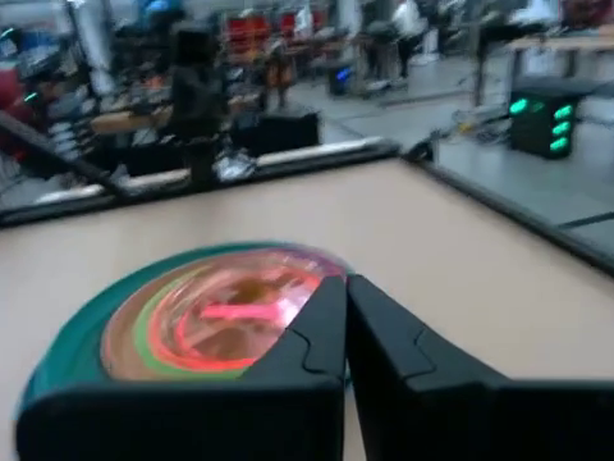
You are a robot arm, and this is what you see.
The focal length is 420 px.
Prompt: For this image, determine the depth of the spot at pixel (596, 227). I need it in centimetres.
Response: about 222.4 centimetres

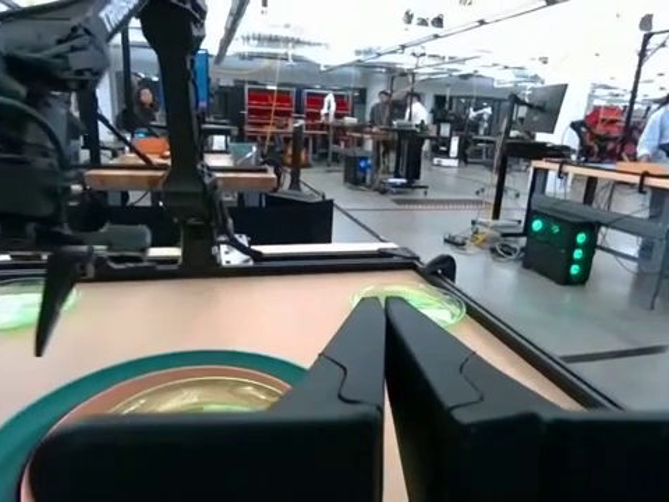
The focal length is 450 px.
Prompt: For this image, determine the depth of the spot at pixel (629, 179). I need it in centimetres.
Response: about 284.0 centimetres

